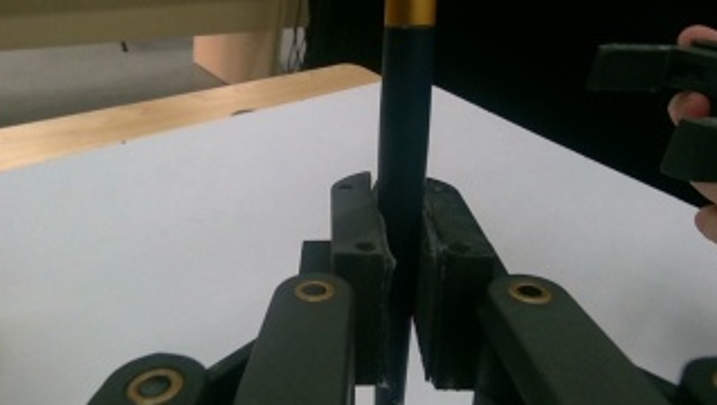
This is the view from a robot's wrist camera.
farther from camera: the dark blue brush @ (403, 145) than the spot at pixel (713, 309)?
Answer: no
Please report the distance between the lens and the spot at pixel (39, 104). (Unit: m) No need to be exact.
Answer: 1.77 meters
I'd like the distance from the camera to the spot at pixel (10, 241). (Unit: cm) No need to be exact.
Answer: 28 centimeters
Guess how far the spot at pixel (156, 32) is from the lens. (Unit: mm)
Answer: 1597 millimeters
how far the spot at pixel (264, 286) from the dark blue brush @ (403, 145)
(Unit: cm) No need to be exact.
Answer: 22 centimeters
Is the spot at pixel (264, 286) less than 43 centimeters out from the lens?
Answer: yes
